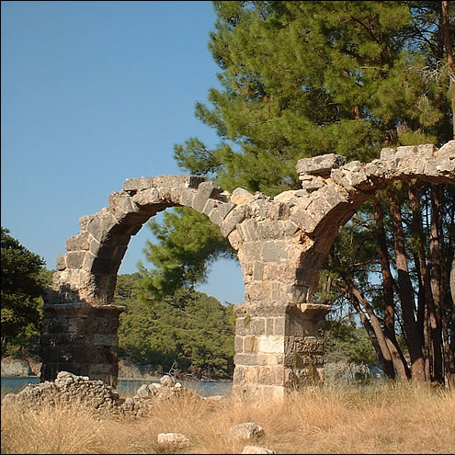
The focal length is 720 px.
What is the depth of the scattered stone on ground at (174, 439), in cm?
704.3
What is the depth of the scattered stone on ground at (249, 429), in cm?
711.7
